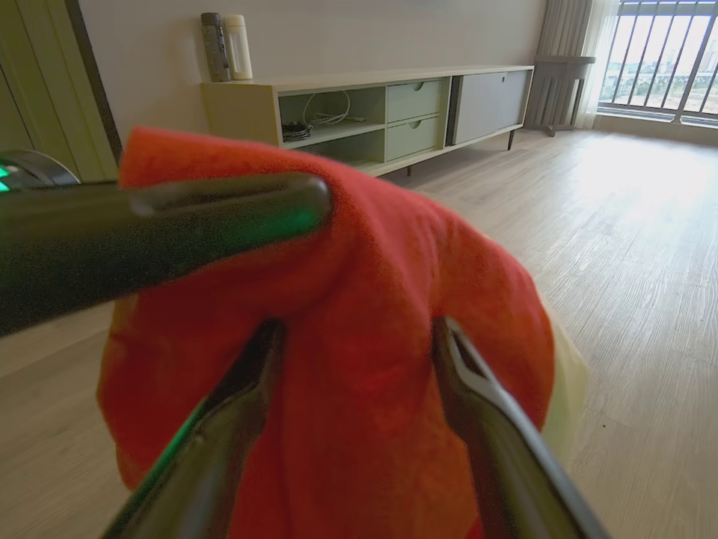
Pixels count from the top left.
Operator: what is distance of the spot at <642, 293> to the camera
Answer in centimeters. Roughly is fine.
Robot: Approximately 105 centimeters.
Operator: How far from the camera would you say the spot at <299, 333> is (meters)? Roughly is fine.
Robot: Approximately 0.10 meters.
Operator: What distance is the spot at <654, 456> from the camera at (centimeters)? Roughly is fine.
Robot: Approximately 62 centimeters.
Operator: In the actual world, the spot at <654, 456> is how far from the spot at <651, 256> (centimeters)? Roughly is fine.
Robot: Approximately 86 centimeters.
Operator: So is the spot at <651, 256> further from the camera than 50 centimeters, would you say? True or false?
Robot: True.
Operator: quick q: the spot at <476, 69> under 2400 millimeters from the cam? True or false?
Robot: True.
